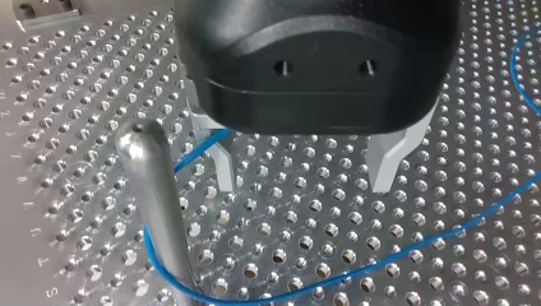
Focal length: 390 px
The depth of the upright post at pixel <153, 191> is 10.4 cm.
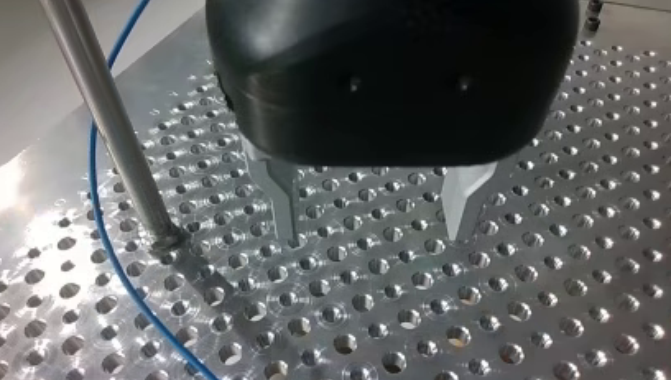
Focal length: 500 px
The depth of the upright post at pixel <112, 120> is 18.4 cm.
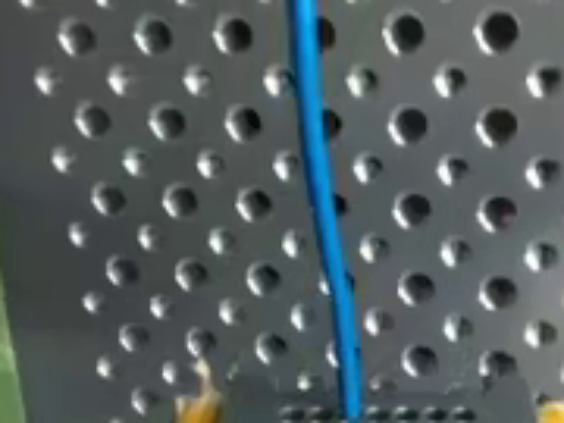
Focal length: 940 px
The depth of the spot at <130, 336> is 26.5 cm.
